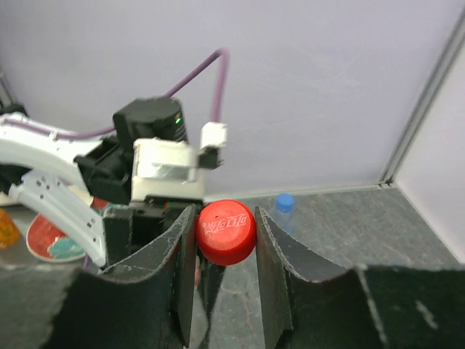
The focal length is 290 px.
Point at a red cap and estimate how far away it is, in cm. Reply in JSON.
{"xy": [225, 235], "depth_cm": 12.8}
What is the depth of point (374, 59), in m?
0.67
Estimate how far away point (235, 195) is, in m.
0.86
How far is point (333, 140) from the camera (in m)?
0.82
